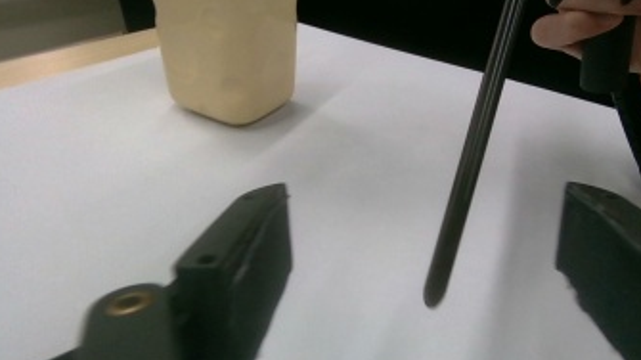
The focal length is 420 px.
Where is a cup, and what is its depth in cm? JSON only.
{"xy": [224, 16], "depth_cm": 27.3}
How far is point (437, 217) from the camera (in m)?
0.274
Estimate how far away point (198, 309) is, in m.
0.064
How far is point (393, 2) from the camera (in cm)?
82.4
